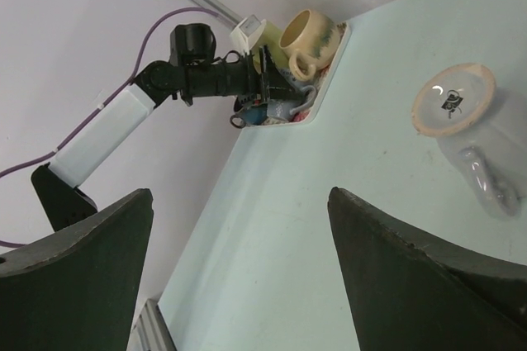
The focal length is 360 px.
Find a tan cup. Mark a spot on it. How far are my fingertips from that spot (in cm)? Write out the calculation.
Where the fingertips would meet: pixel (240, 195), depth: about 14.9 cm
Tan cup: pixel (310, 40), depth: about 60.7 cm
Ahead = object depth - fingertip depth = 60.7 - 14.9 = 45.8 cm
Right of the fingertips: about 11.8 cm
Down from the fingertips: about -21.1 cm
Total distance = sqrt(ahead^2 + right^2 + down^2) = sqrt(45.8^2 + 11.8^2 + (-21.1)^2) = 51.8 cm
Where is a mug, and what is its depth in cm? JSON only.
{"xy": [507, 142], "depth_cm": 26.0}
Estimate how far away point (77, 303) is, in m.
0.081
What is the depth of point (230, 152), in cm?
95.0
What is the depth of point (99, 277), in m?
0.094
